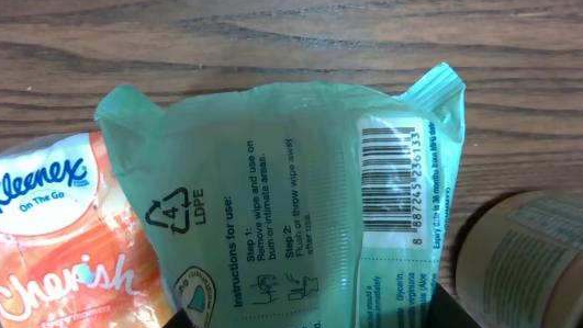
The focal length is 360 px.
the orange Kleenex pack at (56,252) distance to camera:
106 mm
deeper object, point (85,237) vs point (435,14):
point (435,14)
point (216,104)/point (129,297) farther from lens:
point (129,297)
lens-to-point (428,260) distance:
75 mm
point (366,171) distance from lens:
75 mm
